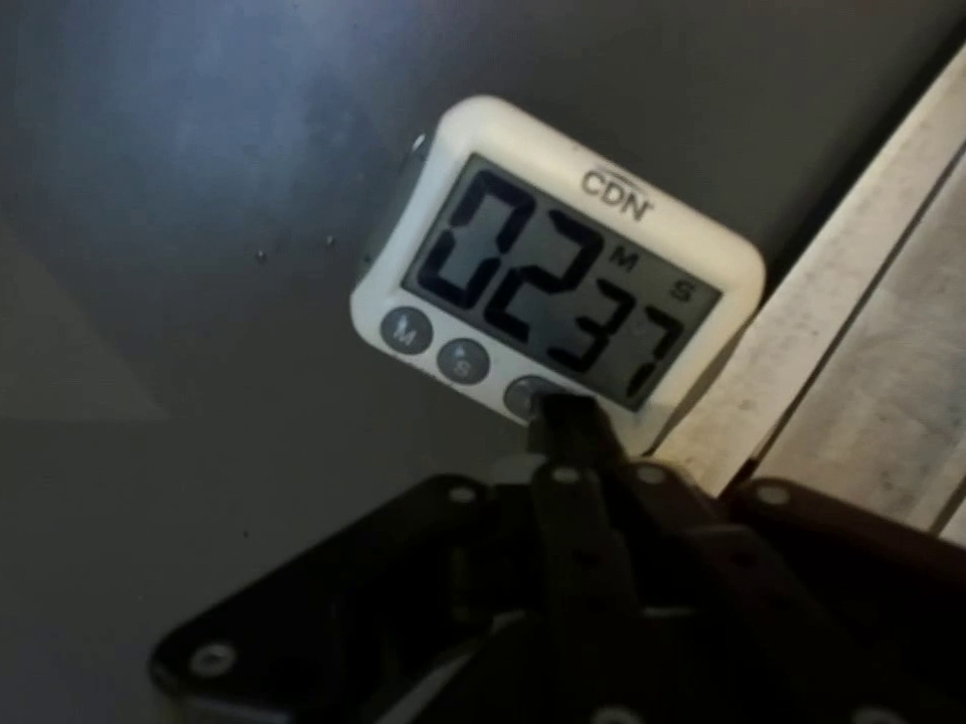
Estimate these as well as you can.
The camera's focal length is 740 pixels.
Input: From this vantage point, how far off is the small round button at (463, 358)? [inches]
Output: Roughly 6.7 in from the viewpoint.
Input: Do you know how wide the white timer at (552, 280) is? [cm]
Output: Best guess: 7.9 cm.
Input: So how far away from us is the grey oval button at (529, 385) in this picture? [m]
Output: That's 0.170 m.
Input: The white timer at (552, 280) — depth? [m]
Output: Its depth is about 0.163 m.
